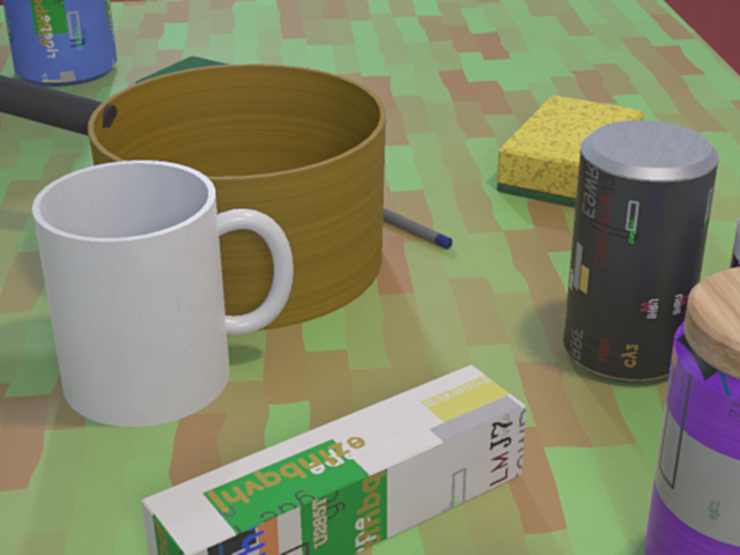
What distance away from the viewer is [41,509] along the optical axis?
0.532 meters

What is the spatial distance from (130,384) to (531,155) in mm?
334

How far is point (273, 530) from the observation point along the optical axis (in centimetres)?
47.0

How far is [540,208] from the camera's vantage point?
0.785 meters

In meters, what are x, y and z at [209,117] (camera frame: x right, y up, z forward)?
(-0.103, 0.103, 0.763)

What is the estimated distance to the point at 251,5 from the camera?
46.07 inches

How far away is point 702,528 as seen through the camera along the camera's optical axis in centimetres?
45.0

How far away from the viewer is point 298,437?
510 mm

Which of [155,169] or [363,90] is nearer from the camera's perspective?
[155,169]

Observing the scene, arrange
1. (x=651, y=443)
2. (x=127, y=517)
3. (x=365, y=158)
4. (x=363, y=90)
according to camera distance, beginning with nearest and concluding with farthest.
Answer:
(x=127, y=517), (x=651, y=443), (x=365, y=158), (x=363, y=90)

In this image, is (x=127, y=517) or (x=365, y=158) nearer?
(x=127, y=517)

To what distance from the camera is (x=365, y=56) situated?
104.1cm

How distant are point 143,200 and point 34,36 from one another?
40.7cm

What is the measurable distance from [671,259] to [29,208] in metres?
0.433

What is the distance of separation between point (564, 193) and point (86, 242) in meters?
0.360

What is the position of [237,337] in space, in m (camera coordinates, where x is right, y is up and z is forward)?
(-0.073, -0.033, 0.653)

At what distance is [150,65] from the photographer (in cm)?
102.5
